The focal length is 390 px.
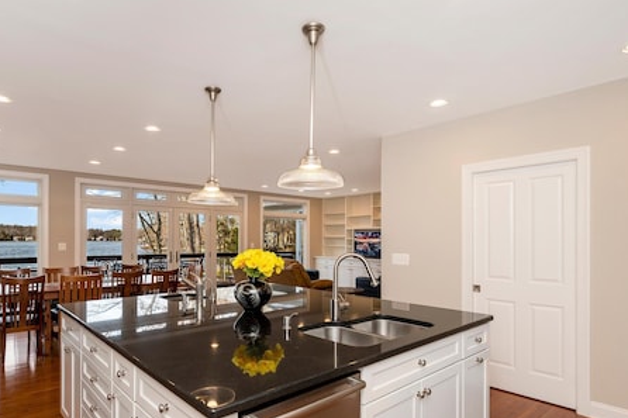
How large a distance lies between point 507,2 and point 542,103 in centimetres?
164

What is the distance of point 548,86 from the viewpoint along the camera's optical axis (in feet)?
10.5

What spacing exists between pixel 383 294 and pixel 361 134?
68.9 inches

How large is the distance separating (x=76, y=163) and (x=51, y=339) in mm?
2734

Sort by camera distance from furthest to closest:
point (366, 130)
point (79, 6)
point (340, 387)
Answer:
1. point (366, 130)
2. point (79, 6)
3. point (340, 387)

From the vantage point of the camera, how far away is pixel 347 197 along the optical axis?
33.2 feet

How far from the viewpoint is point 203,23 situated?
6.80 ft

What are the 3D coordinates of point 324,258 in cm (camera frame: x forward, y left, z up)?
(1006, -22, -131)

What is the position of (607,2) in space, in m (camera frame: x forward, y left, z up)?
(2.15, -1.38, 0.98)

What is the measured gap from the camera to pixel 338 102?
3335 mm

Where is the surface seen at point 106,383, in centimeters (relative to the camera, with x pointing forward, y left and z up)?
(165, 98, -82)

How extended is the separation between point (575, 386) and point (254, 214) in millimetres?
6705

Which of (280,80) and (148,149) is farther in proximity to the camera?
(148,149)

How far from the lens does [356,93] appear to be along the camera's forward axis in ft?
10.4

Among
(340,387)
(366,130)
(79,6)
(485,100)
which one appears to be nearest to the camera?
(340,387)

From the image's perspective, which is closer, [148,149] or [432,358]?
[432,358]

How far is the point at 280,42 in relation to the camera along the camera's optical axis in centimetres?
232

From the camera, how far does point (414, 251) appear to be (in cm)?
412

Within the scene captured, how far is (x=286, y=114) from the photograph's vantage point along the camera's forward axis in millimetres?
3629

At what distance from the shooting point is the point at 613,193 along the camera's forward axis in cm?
312

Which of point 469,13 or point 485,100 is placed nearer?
point 469,13

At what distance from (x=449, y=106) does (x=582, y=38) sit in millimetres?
1107

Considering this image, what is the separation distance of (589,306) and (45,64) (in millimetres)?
4217
